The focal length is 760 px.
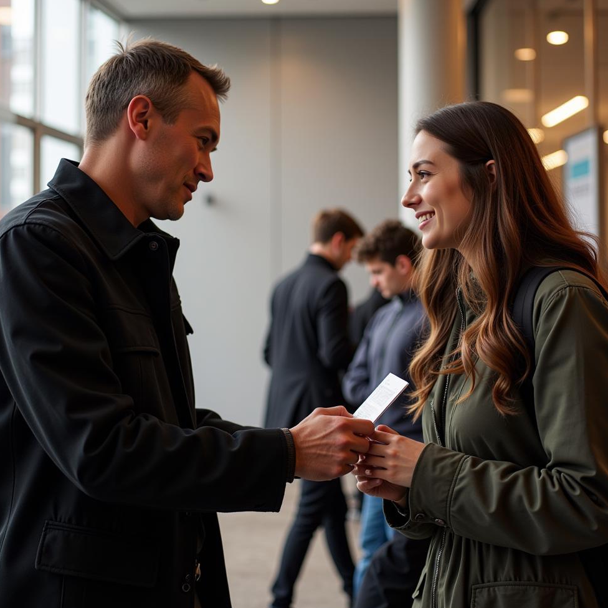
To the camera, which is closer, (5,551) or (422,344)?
(5,551)

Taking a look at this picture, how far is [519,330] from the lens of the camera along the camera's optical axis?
5.03 ft

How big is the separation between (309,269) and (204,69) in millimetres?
2679

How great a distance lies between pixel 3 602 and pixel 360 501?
14.8 ft

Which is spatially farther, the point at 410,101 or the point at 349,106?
the point at 349,106

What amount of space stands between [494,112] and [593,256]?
39cm

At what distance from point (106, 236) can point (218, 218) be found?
674 centimetres

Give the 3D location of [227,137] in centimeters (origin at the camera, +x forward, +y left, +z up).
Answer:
(825, 83, 180)

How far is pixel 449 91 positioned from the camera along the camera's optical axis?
18.7 feet

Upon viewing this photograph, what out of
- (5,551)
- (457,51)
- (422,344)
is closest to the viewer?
(5,551)

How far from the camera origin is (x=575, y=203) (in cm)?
505

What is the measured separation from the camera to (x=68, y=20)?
6838 millimetres

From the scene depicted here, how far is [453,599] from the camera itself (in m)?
1.53

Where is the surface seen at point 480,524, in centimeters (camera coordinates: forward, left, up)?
(145, -34, -42)

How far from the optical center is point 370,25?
827 centimetres

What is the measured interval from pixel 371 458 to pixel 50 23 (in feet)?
19.2

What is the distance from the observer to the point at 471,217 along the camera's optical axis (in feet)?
5.71

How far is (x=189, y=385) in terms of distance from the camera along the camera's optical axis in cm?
173

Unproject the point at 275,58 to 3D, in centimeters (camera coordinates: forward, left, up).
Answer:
(831, 32, 268)

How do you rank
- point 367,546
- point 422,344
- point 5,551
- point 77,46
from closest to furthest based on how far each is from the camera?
point 5,551 → point 422,344 → point 367,546 → point 77,46

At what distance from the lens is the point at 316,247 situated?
178 inches

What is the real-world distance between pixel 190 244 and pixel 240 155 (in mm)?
1114

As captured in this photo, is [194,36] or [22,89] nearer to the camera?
[22,89]
